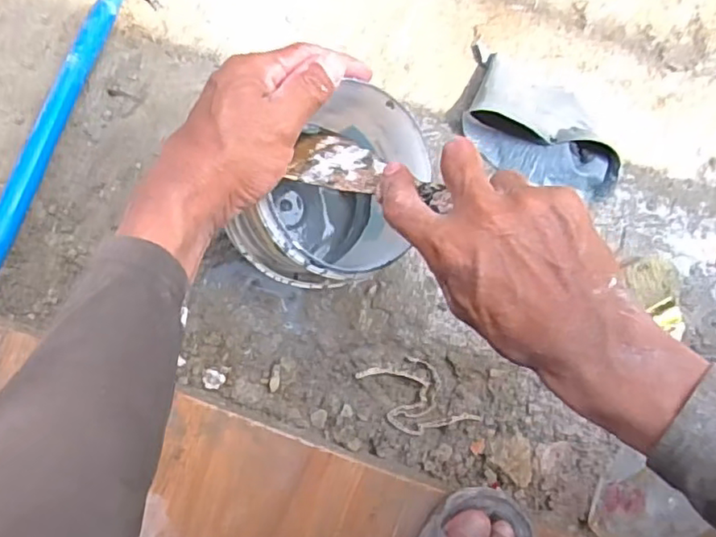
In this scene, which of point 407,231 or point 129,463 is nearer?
point 129,463

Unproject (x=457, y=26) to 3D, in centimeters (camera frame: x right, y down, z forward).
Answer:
(9.4, -22.8, 58.9)

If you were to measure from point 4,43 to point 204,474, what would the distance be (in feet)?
1.236

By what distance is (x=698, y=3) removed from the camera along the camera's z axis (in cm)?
64.8

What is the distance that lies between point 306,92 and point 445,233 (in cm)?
11.7

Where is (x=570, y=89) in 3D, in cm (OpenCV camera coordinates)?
(19.8, -16.6, 57.9)

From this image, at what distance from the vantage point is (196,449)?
1.523ft

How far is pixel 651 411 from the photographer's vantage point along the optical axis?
0.282 meters

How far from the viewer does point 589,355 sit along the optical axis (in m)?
0.298

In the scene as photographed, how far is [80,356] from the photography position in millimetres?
269

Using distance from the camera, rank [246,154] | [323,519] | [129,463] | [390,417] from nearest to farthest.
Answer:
[129,463]
[246,154]
[323,519]
[390,417]

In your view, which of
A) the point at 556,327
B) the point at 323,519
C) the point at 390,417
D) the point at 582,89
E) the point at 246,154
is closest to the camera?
the point at 556,327

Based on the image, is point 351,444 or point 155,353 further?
point 351,444

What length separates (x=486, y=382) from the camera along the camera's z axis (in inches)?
21.06

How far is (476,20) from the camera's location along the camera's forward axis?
1.948ft

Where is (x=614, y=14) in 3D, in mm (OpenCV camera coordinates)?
(258, -255, 624)

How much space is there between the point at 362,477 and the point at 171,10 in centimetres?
42.2

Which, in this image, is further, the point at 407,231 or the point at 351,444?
the point at 351,444

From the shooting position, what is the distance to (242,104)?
33.7 cm

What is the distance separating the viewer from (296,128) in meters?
0.349

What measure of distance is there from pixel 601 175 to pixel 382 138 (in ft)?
0.727

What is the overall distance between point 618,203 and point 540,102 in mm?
117

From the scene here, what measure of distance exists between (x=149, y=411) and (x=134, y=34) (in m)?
0.372
